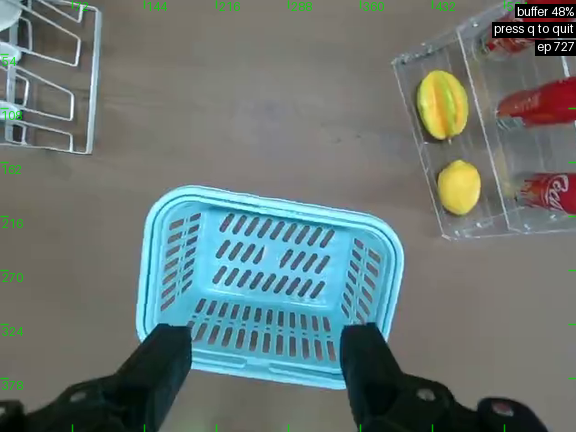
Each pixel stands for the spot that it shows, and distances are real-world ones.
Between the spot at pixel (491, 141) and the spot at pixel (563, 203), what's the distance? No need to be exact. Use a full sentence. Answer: From the spot at pixel (491, 141) to the spot at pixel (563, 203) it is 21 cm.
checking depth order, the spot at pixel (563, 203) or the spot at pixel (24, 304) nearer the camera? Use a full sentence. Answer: In the depth comparison of the spot at pixel (563, 203) and the spot at pixel (24, 304), the closer one is the spot at pixel (563, 203).
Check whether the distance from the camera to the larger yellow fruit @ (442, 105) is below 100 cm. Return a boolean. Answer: True
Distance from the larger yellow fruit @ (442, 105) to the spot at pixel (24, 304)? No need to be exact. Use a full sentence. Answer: distance from the spot at pixel (24, 304) to the larger yellow fruit @ (442, 105) is roughly 78 cm
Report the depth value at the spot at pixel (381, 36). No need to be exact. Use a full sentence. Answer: The scene depth at the spot at pixel (381, 36) is 56 cm.
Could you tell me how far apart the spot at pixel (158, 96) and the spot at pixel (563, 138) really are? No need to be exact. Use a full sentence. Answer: Between the spot at pixel (158, 96) and the spot at pixel (563, 138), the distance is 67 cm.
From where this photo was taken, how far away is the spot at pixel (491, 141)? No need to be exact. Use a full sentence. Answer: From where the picture was taken, the spot at pixel (491, 141) is about 59 cm away.
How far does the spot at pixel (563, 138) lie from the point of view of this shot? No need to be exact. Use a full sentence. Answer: Along the camera's viewing axis, the spot at pixel (563, 138) is 57 cm out.
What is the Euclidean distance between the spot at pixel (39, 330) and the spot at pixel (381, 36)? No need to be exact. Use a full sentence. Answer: The spot at pixel (381, 36) lies at a distance from the spot at pixel (39, 330) of about 78 cm.
